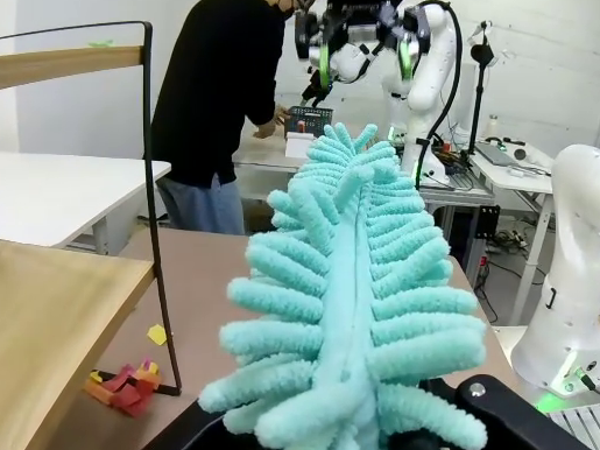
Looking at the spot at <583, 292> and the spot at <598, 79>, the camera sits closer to the spot at <583, 292>.
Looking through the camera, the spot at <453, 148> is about 206 centimeters away.
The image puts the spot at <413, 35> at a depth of 40 centimeters.
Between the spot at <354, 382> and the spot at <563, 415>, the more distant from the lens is the spot at <563, 415>.
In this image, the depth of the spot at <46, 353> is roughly 23 centimeters.
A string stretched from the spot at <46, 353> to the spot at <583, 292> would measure 66 centimeters.
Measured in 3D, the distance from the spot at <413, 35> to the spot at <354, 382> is 40 centimeters.
